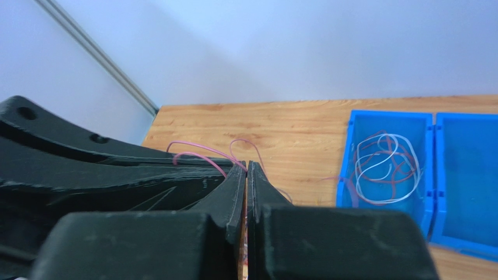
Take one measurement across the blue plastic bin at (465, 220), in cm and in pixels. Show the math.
Real size ≈ 24.8 cm
Edges: (464, 253), (469, 114)
Apparent size = √((469 - 464)² + (253 - 114)²) = 139 px
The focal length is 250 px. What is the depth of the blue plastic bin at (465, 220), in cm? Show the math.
Distance = focal length × real size / apparent size = 250 × 24.8 / 139 = 44.6 cm
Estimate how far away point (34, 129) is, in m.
0.117
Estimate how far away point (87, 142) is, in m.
0.132
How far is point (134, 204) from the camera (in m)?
0.139
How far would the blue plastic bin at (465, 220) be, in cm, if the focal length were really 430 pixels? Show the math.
Distance = focal length × real size / apparent size = 430 × 24.8 / 139 = 76.7 cm
